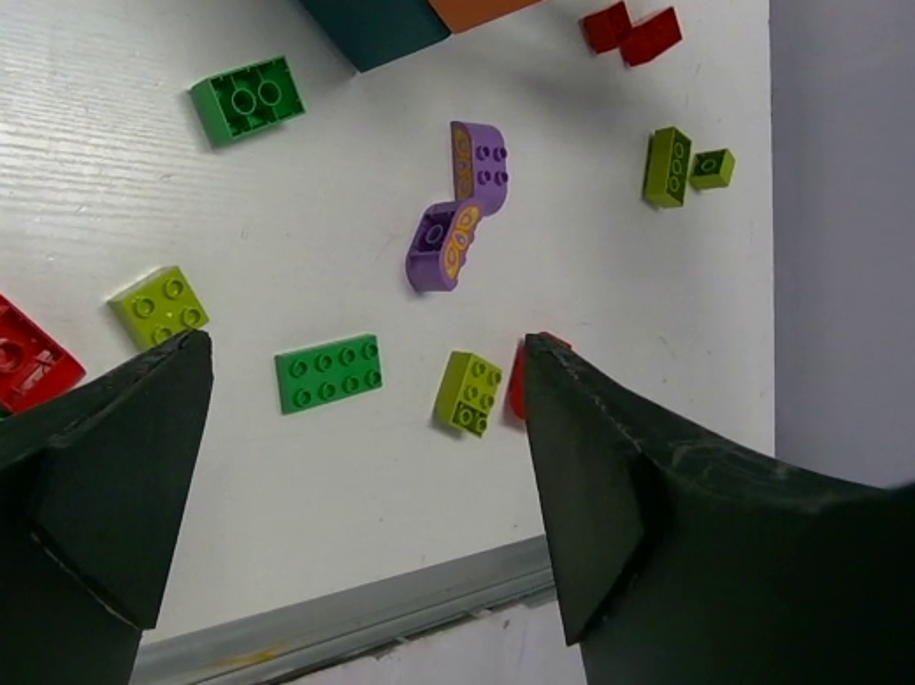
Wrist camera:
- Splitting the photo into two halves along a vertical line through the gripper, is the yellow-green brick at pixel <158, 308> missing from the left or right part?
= right
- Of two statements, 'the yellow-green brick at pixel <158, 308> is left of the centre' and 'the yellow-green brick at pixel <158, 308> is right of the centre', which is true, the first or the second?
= the first
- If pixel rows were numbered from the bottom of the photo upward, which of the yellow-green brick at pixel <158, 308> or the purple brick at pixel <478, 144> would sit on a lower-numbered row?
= the yellow-green brick
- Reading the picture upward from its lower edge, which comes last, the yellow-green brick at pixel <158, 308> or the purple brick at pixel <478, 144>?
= the purple brick
